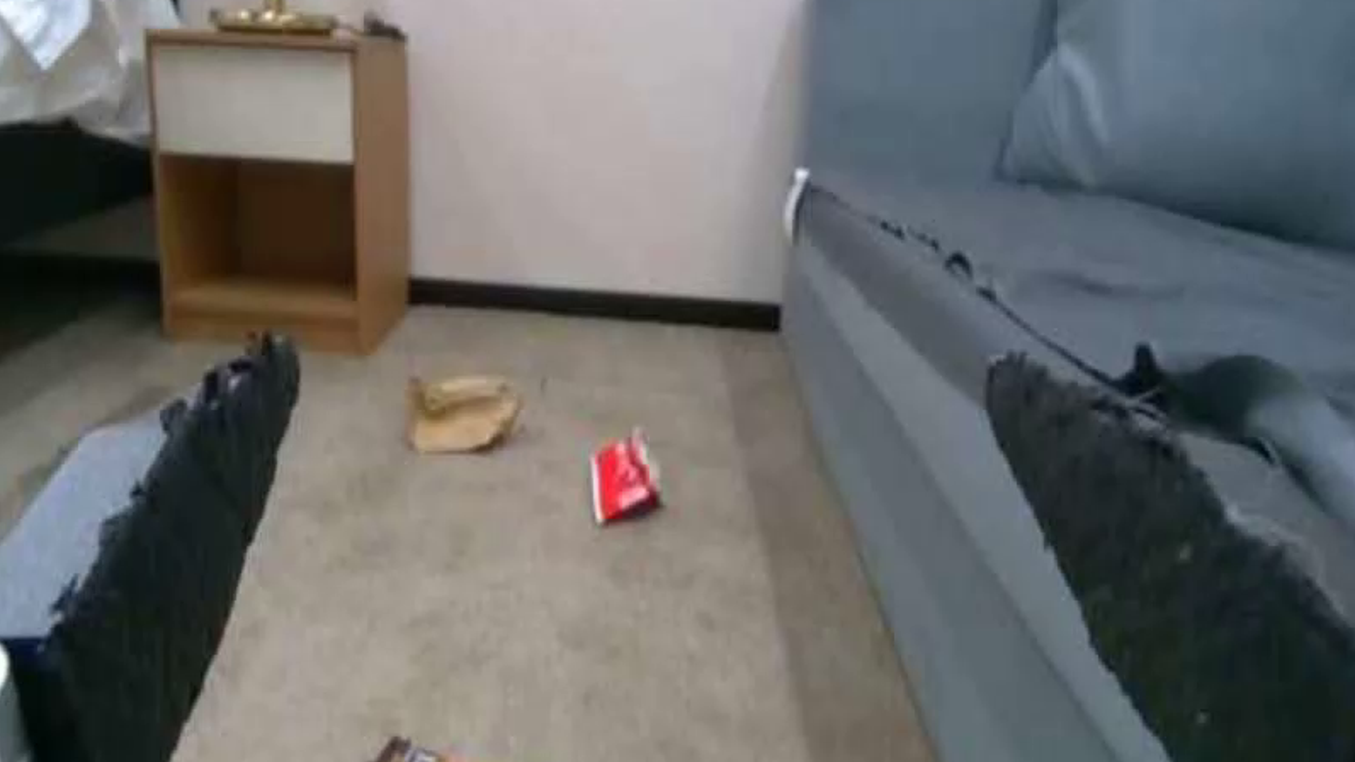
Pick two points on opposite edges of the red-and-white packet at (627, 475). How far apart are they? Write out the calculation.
Actual size ~ 9.4 cm
Edges: (592, 485), (656, 467)
Apparent size = sqrt((656 - 592)**2 + (485 - 467)**2) = 66 px
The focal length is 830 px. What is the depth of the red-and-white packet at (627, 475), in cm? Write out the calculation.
Distance from the camera = focal length * actual size / apparent size = 830 * 9.4 / 66 = 118.2 cm
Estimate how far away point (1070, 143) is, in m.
1.319
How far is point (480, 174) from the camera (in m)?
1.804
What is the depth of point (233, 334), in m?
1.578
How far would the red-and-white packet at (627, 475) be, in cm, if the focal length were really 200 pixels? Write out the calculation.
Distance from the camera = focal length * actual size / apparent size = 200 * 9.4 / 66 = 28.5 cm
